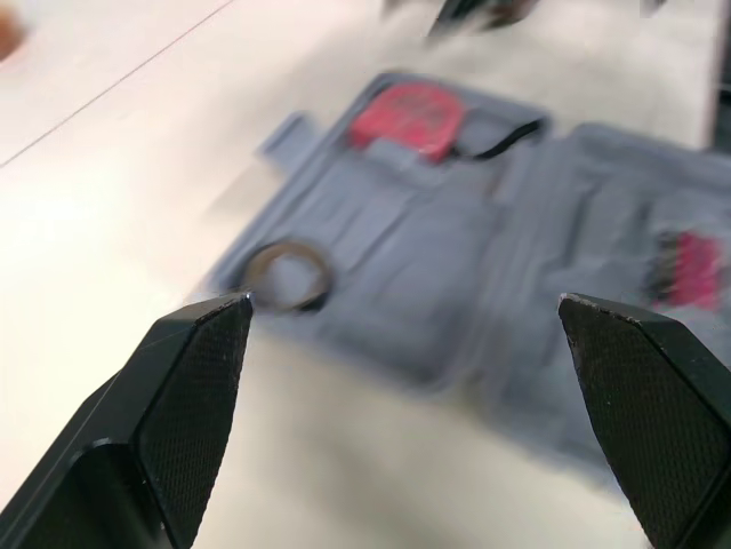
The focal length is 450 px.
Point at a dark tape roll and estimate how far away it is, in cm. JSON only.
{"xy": [259, 262], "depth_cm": 22.1}
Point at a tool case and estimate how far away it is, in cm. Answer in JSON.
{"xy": [455, 254], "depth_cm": 22.4}
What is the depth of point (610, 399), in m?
0.081
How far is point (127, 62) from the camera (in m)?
0.359
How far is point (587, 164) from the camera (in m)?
0.255
